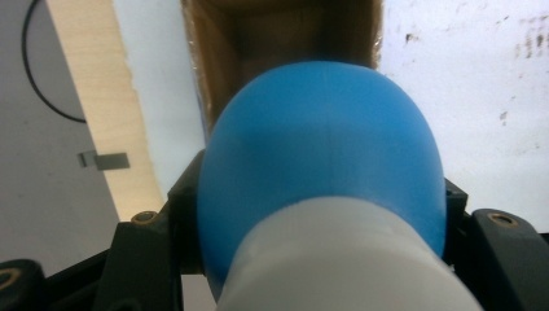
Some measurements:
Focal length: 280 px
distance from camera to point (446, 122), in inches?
12.5 inches
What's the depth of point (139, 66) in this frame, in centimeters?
31.2 centimeters
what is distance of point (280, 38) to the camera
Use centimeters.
29.1 centimeters
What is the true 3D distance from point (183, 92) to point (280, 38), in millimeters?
124 millimeters
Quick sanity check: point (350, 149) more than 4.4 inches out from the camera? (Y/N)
N
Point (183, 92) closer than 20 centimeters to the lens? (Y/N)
N
